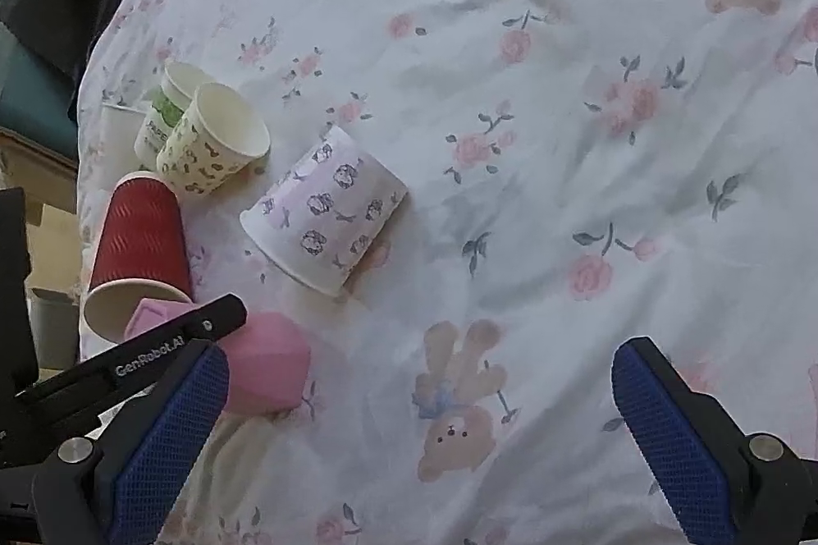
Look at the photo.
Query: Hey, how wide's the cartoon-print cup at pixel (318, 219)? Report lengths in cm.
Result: ~7.2 cm
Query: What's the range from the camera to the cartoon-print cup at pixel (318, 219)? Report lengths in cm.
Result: ~24.7 cm
